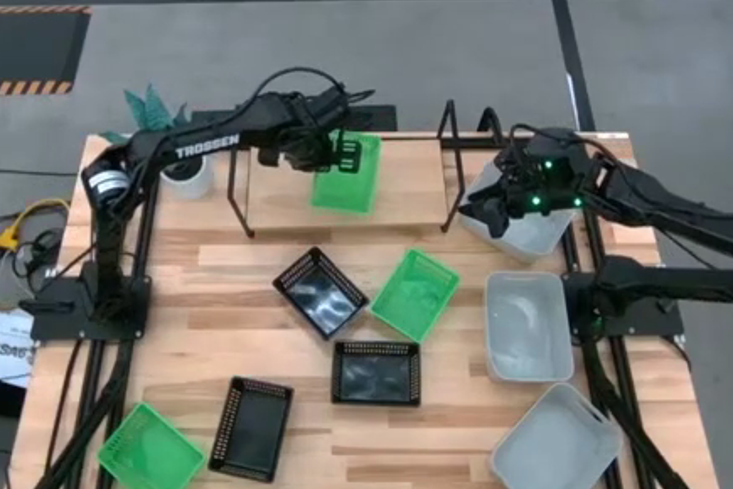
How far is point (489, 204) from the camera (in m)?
0.790
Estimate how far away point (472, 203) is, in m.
0.865
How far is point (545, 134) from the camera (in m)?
0.766
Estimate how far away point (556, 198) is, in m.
0.796
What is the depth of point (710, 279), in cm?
78.1
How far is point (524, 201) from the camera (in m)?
0.826
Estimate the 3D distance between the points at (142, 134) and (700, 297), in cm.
83.7
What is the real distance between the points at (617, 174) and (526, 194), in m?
0.131
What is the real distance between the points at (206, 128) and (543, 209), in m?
0.513
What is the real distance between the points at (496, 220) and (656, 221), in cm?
21.1
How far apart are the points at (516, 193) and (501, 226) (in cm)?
7.1
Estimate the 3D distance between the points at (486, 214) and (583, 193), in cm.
13.7
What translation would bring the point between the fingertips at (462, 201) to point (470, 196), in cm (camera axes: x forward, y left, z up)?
1.3, -1.7, 0.9
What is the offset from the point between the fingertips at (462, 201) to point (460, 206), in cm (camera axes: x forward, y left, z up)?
-3.1, 0.9, -0.9
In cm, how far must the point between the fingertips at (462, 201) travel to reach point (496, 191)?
5.8
